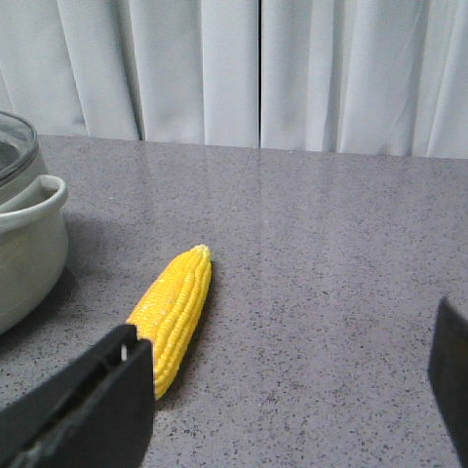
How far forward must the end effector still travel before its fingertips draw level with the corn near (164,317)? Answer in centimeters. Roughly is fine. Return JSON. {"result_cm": 22}
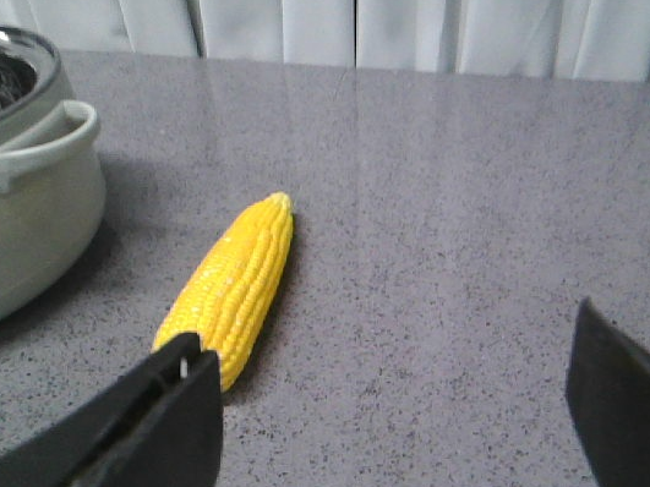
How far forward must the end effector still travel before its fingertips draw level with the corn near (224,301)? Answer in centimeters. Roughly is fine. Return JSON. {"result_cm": 20}
